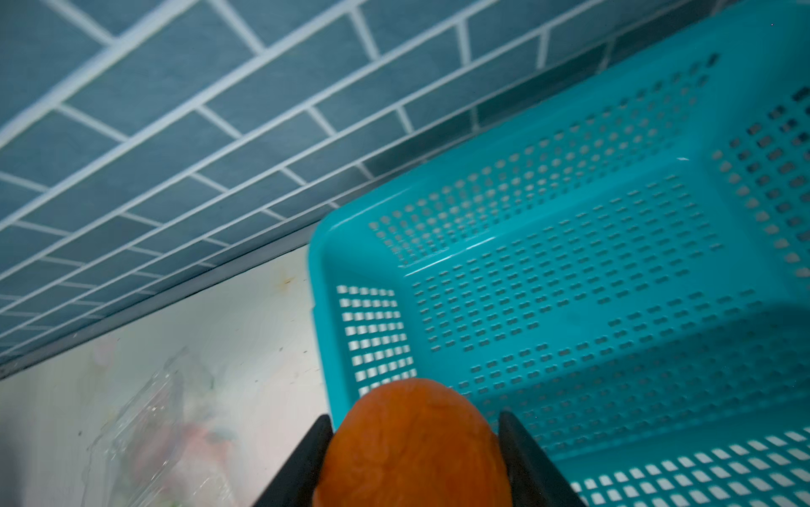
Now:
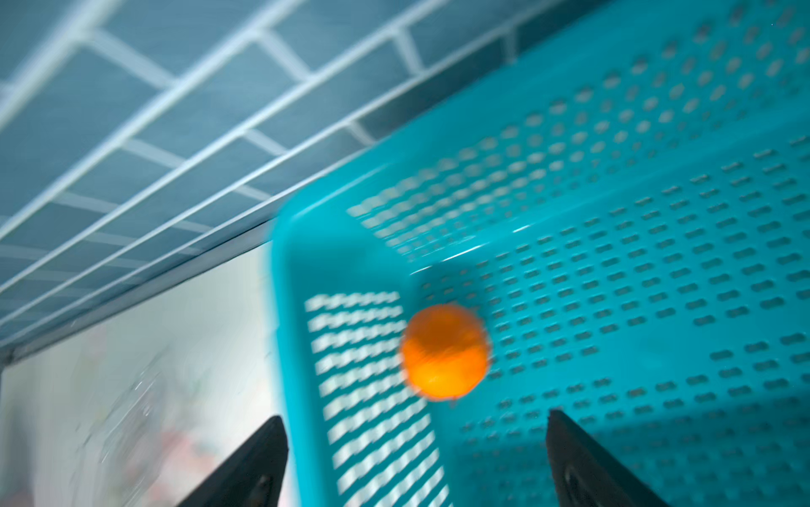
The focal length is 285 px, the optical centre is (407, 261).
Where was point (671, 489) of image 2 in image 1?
[588, 416]
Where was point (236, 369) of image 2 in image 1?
[252, 363]
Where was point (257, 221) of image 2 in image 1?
[270, 239]
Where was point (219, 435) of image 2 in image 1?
[234, 422]
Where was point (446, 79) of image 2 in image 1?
[431, 136]
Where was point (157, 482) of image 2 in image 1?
[170, 473]
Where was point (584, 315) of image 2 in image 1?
[529, 301]
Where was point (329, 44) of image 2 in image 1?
[354, 115]
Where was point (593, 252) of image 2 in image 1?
[533, 257]
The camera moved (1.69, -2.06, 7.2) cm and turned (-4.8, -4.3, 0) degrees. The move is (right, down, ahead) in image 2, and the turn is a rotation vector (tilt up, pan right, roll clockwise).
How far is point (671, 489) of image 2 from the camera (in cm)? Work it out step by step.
Match in image 1: (588, 416)
Lens distortion: small, but non-square pixels can throw off triangulation
Depth by eye ≈ 16.1 cm
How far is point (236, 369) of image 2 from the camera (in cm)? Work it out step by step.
Match in image 1: (252, 363)
Lens distortion: small
With the camera's turn undone = (252, 363) rotated by (4.8, 4.3, 0) degrees = (282, 334)
Shift in x = 282 - 236 = 46 px
Pixels from centre = 282 - 407 = -125 px
Depth = (focal length * move right - pixels from centre * move ahead) / shift = (285 * 1.69 - (-125) * 7.2) / 46 = (481.65 - (-900)) / 46 = 1381.65 / 46 = 30.0 cm
